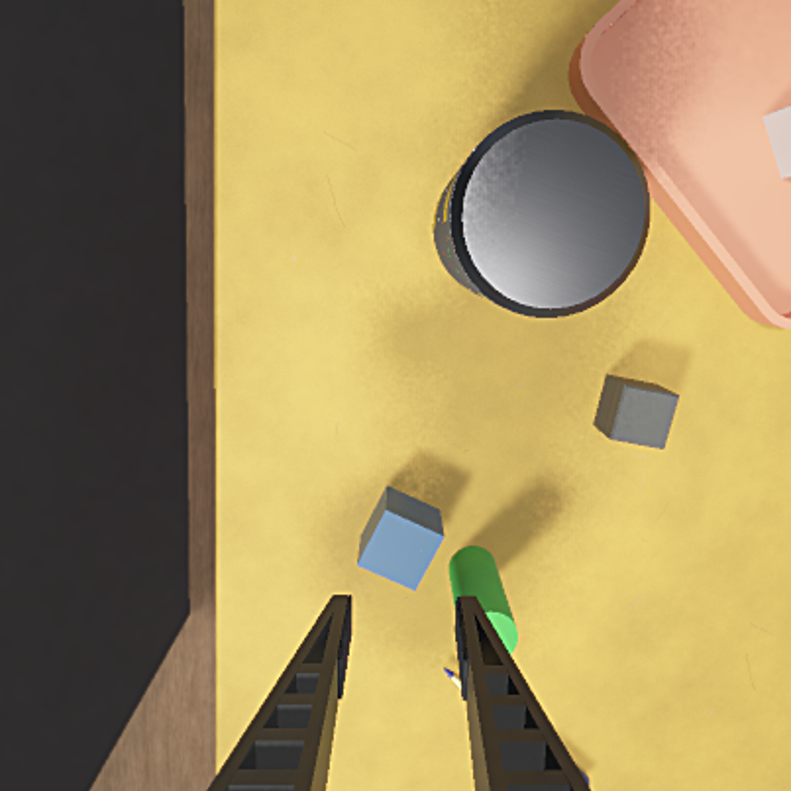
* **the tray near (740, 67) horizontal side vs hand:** right
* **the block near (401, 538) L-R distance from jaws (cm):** 0.4 to the left
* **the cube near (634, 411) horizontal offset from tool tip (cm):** 11.8 to the right
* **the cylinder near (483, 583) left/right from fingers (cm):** 3.9 to the right
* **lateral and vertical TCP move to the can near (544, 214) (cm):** 5.0 to the right and 9.4 up
